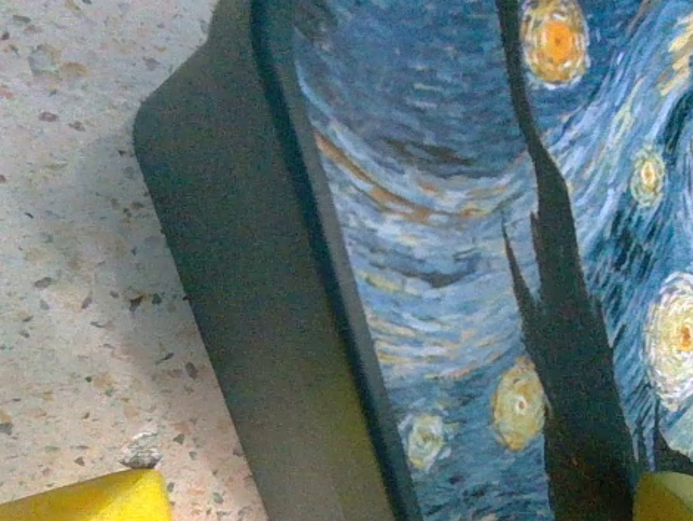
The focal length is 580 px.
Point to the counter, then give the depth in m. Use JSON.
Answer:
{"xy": [21, 233], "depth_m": 0.109}

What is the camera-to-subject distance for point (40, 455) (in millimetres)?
111

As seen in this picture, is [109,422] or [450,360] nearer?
[450,360]

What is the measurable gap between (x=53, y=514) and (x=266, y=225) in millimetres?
47

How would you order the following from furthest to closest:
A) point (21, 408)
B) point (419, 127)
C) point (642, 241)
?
point (21, 408) → point (642, 241) → point (419, 127)

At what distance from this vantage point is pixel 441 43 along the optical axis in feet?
0.204

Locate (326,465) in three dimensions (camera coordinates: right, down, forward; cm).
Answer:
(-0.3, 2.9, 7.9)

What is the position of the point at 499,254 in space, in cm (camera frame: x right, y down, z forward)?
(1.8, -0.1, 6.8)

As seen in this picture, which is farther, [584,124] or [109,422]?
[109,422]

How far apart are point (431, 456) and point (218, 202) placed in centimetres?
4.4

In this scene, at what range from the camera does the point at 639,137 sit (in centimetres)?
8.1

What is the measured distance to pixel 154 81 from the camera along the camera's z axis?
119mm

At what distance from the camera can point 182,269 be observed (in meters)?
0.117

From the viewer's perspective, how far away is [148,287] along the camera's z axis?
12.0 centimetres

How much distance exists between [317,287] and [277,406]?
3.7 centimetres

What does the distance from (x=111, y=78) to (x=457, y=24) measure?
3.09 inches

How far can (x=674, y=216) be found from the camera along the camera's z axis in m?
0.086

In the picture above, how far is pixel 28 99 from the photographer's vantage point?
0.109 metres
